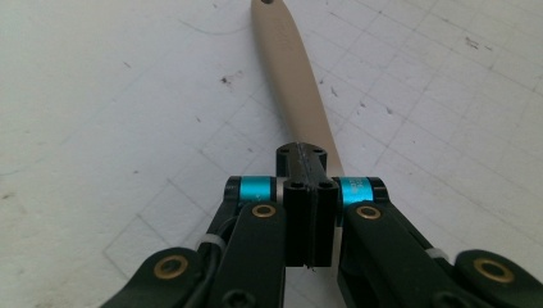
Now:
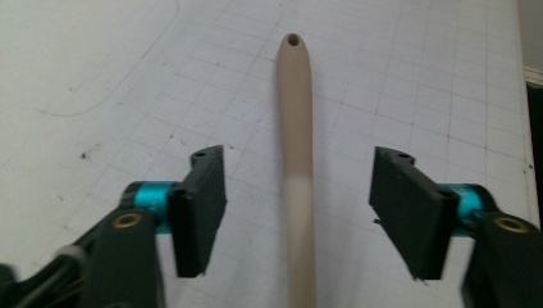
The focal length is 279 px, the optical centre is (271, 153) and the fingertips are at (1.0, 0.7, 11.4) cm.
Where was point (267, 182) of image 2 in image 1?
[430, 163]
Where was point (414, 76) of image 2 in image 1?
out of view
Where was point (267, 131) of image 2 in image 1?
[433, 103]
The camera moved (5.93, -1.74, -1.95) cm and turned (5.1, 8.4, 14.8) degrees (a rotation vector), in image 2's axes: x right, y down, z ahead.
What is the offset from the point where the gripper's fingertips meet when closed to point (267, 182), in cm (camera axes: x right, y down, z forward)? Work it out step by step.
Match in image 1: (430, 163)
Lens distortion: small
With the camera's turn undone = (430, 163) rotated by (-5.1, -8.4, -14.8) degrees = (381, 153)
Disparity in x = 381 - 267 = 114 px
Pixels from centre = 381 - 271 = 110 px
Depth = (focal length × move right - pixels from centre × move ahead) / disparity = (279 × 5.93 - 110 × (-1.95)) / 114 = (1654.47 - (-214.5)) / 114 = 1868.97 / 114 = 16.4 cm
Right of the camera = (x - centre x) × depth / focal length = (267 - 271) × 16.4 / 279 = -0.2 cm
Down from the camera = (y - centre y) × depth / focal length = (182 - 153) × 16.4 / 279 = 1.7 cm
Offset = (right, down, depth) - fingertips = (-0.2, 1.7, 16.4) - (1.0, 0.7, 11.4) = (-1.2, 1.0, 5.0) cm
Between the fingers? no
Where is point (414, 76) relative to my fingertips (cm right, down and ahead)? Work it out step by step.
Match in image 1: out of view, so can't triangulate
Estimated depth ≈ 20.6 cm
Right of the camera = (x - centre x) × depth / focal length = (414 - 271) × 20.6 / 279 = 10.6 cm
Down from the camera = (y - centre y) × depth / focal length = (76 - 153) × 20.6 / 279 = -5.7 cm
Offset = (right, down, depth) - fingertips = (10.6, -5.7, 20.6) - (1.0, 0.7, 11.4) = (9.6, -6.4, 9.2) cm
Between the fingers? no
